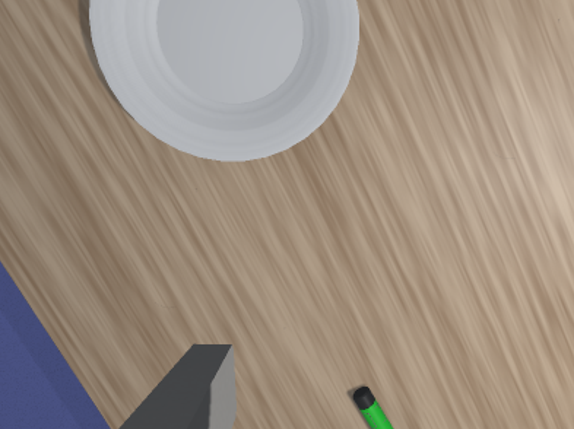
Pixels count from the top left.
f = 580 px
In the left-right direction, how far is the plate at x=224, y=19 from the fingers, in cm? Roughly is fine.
Left by 11 cm.
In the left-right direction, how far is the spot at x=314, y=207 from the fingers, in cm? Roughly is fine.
Left by 5 cm.
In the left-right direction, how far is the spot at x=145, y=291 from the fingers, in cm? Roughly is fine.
Left by 18 cm.
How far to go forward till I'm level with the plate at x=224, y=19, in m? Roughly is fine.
0.31 m.
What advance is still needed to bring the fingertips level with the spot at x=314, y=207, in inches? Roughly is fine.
12 in.
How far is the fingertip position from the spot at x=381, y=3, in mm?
325 mm.
